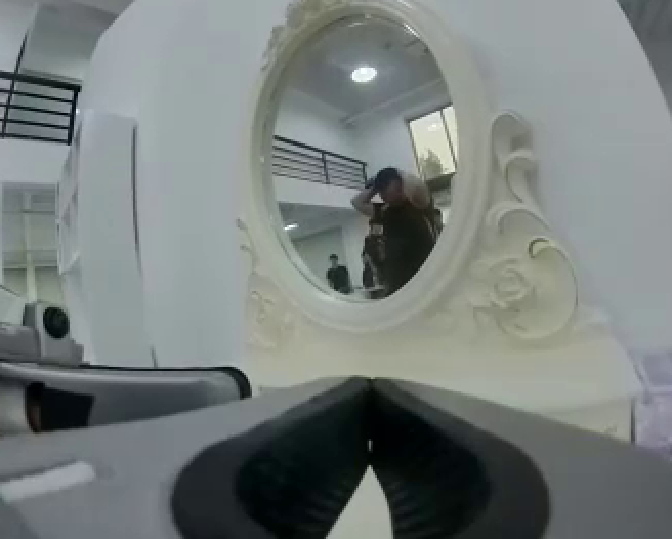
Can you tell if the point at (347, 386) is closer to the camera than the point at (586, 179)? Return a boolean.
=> True
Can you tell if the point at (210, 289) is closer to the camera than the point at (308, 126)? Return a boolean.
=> False
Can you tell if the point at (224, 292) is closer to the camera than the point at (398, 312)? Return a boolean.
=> False
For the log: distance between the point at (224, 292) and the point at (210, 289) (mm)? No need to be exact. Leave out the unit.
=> 80
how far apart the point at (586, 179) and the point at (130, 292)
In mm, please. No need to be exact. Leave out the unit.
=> 1553
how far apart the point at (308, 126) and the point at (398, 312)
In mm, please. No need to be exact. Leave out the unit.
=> 440
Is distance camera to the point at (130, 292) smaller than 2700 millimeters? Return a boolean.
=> True
